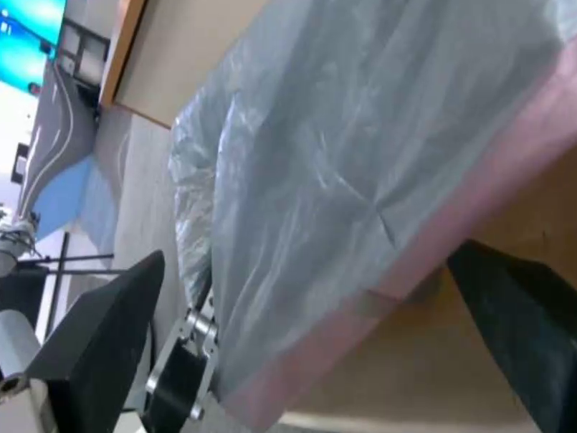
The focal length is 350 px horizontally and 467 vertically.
The spot at (145, 70) lies at roughly 17.7 inches from the camera.
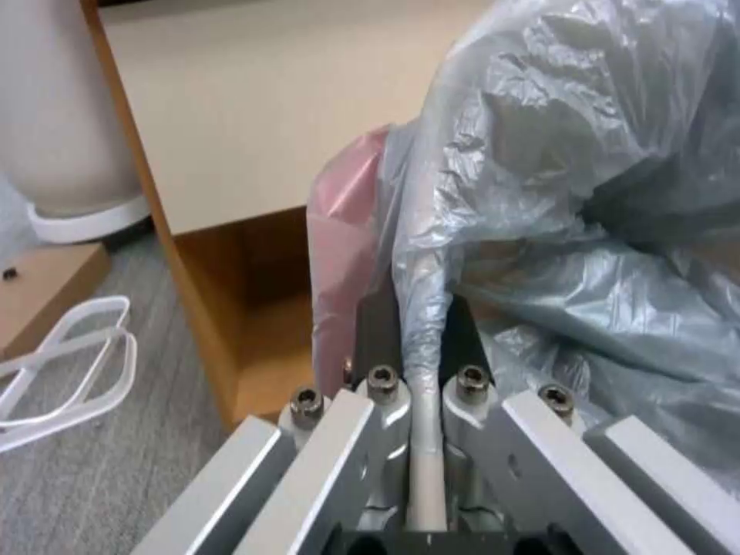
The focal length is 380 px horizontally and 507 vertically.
The trash can at (422, 308) lies at roughly 4.0 inches from the camera.
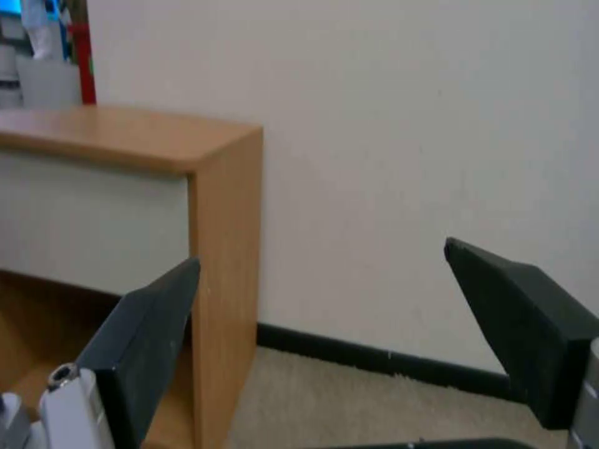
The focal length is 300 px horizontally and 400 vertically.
The spot at (269, 376) lies at roughly 30.0 inches from the camera.
